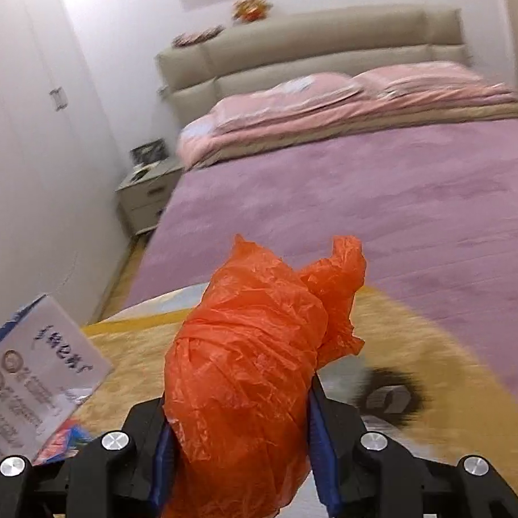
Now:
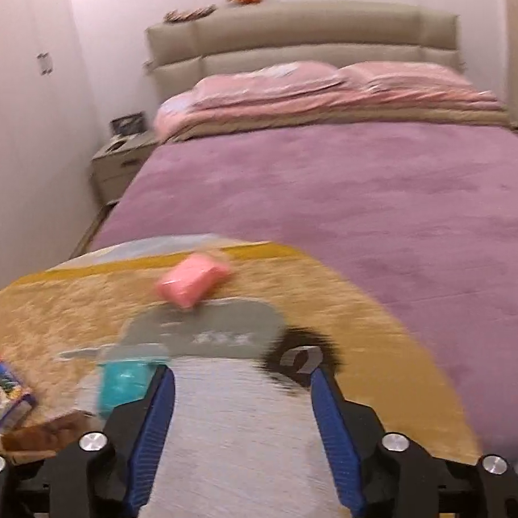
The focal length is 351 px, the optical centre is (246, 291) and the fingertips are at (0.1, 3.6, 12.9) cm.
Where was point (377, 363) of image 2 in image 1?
[458, 395]
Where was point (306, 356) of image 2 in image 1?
[392, 396]
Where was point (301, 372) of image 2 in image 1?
[388, 411]
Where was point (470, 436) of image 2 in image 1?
out of view
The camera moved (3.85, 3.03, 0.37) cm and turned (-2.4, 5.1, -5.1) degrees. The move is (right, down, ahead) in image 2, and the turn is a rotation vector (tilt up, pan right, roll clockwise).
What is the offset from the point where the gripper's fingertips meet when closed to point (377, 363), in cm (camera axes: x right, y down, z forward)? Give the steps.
Match in image 1: (458, 395)
Lens distortion: too large to triangulate
Depth ≈ 22.7 cm
Right of the camera ≈ 9.0 cm
Down from the camera ≈ 5.0 cm
From the fingertips = (right, down, depth) − fingertips = (9.0, 5.0, 22.7) − (0.1, 3.6, 12.9) = (8.9, 1.4, 9.8) cm
Would the fingertips close on that exact spot? no
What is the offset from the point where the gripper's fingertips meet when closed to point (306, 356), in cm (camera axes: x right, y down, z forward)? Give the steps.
Match in image 1: (392, 396)
Lens distortion: too large to triangulate
Depth ≈ 24.3 cm
Right of the camera = (x − centre x) × depth / focal length = (306 − 246) × 24.3 / 351 = 4.2 cm
Down from the camera = (y − centre y) × depth / focal length = (356 − 291) × 24.3 / 351 = 4.5 cm
From the fingertips = (right, down, depth) − fingertips = (4.2, 4.5, 24.3) − (0.1, 3.6, 12.9) = (4.1, 0.9, 11.4) cm
Would the fingertips close on that exact spot? no
